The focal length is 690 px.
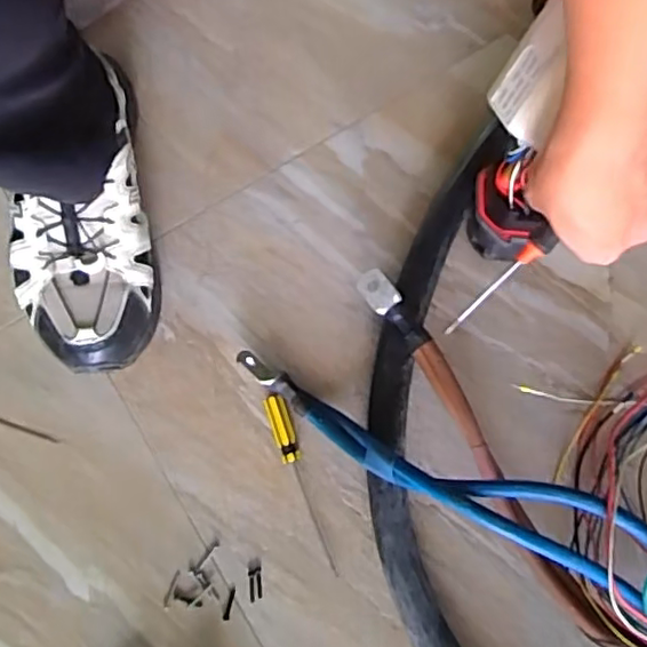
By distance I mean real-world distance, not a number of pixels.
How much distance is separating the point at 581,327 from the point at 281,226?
10.33 inches

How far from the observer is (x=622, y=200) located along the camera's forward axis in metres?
0.392

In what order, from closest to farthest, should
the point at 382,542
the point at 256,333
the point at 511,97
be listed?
the point at 511,97
the point at 382,542
the point at 256,333

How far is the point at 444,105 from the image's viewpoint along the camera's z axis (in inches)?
23.75

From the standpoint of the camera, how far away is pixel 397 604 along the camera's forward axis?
49.2cm

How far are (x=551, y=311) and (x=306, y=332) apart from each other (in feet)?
0.669

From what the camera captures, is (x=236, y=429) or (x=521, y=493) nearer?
(x=521, y=493)

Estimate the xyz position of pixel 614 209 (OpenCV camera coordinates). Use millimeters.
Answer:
(169, -66, 398)

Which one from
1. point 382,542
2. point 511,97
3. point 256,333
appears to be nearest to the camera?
point 511,97

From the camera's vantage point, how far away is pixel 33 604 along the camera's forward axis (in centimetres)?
52.1

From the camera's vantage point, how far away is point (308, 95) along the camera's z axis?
61.2 centimetres

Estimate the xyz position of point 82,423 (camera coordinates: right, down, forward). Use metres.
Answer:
(-0.191, 0.079, 0.543)

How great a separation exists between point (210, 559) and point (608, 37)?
0.435 m

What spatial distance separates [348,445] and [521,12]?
0.417 m

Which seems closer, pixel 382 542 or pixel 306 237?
pixel 382 542

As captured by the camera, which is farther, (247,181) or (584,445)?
(247,181)

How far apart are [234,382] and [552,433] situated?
0.840 feet

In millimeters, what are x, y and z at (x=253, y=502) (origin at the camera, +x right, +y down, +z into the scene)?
(-55, 140, 535)

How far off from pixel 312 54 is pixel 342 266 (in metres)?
0.204

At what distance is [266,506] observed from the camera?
53.3cm

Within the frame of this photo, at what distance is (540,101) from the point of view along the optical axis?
427 millimetres

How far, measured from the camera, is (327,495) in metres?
0.535

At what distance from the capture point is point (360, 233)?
580 millimetres
